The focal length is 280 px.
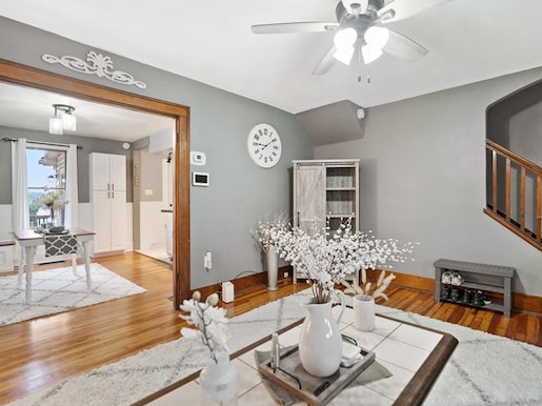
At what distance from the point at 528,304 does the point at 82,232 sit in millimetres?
5011

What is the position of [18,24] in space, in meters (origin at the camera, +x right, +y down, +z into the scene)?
(-1.80, -1.28, 2.04)

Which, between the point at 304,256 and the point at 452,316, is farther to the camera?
the point at 452,316

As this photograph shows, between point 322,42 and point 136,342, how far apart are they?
112 inches

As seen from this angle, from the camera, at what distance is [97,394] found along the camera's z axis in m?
1.74

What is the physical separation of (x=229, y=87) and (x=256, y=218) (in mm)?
1626

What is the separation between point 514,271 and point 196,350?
3232mm

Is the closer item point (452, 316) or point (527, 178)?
point (452, 316)

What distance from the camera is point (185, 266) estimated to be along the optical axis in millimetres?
2996

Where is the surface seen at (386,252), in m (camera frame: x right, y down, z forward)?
(0.54, 0.23, 1.33)

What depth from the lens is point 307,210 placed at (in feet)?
12.7

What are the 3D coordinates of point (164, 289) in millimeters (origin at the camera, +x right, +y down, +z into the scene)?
(-1333, 1086, 3655)

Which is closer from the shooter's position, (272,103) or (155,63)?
(155,63)

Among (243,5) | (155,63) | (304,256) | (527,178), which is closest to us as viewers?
(304,256)

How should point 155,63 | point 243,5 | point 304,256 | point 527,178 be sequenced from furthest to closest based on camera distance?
point 527,178 > point 155,63 > point 243,5 > point 304,256

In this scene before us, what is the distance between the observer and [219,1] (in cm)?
179

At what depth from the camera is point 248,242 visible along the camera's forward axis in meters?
3.66

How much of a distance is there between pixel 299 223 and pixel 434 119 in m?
2.10

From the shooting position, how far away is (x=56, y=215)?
5318 millimetres

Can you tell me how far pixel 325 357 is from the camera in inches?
44.4

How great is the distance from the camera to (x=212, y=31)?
2.12 meters

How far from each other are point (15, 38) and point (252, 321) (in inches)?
113

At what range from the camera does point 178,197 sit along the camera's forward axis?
2966 mm
